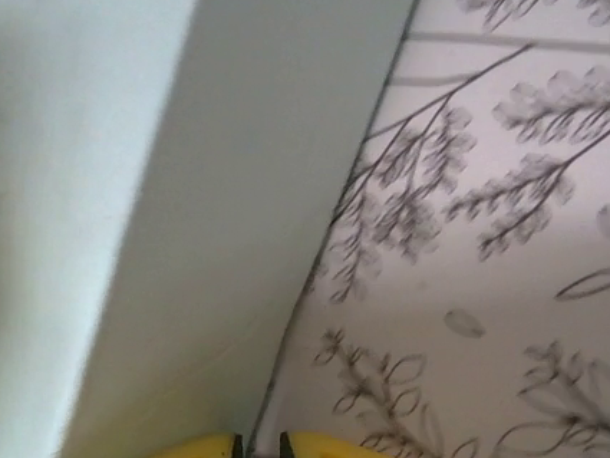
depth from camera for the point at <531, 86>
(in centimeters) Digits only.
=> 8.5
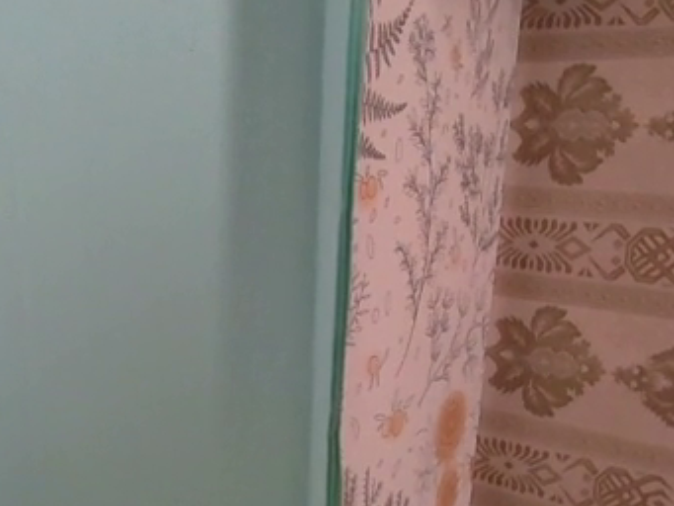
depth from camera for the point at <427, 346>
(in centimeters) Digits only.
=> 39.1
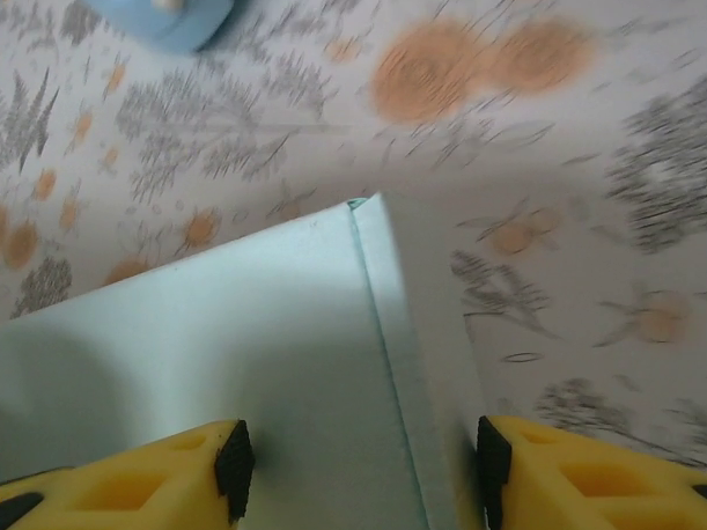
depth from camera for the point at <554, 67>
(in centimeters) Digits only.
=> 15.5
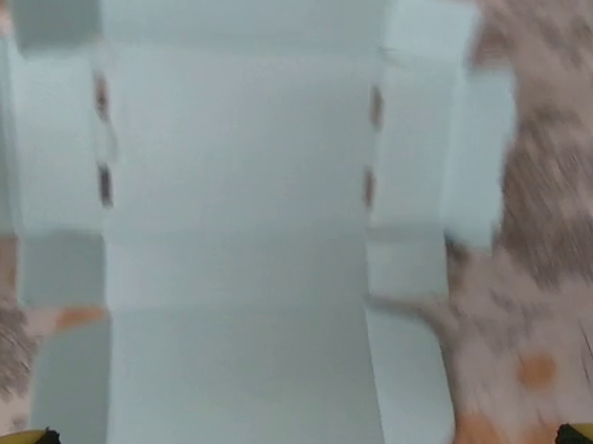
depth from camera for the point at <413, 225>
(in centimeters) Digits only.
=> 31.4
